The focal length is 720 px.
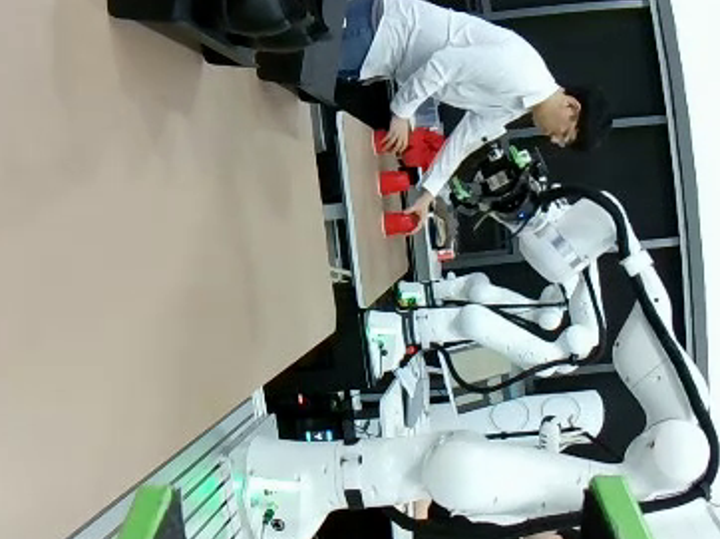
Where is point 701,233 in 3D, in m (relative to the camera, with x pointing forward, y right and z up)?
(3.867, 1.974, 0.221)

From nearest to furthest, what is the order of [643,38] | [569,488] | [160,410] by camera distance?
[160,410], [569,488], [643,38]

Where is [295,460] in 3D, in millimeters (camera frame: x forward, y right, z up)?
(1083, -101, -293)

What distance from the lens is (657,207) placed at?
416.5 cm

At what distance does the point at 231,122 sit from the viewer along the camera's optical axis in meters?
0.86

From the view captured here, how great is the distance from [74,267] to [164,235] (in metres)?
0.16

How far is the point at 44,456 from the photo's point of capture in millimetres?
423

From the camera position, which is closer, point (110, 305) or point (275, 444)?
point (110, 305)

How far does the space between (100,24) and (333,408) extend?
71.64 inches

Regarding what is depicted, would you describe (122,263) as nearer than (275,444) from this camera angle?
Yes

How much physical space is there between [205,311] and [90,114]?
0.26 m

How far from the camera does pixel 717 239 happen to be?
382.6 cm

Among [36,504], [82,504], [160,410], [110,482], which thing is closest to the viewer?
[36,504]

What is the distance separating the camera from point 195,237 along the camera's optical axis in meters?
0.72

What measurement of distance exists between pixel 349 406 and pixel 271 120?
131.7 centimetres

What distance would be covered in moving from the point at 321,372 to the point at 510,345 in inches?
22.65

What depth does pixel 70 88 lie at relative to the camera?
1.651 ft

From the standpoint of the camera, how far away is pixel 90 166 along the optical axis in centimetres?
52.6

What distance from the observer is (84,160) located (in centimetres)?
52.0

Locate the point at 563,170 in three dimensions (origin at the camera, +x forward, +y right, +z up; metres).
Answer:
(4.296, 1.250, 0.619)

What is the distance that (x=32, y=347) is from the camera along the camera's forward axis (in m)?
0.43

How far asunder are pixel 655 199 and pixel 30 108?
4243 mm
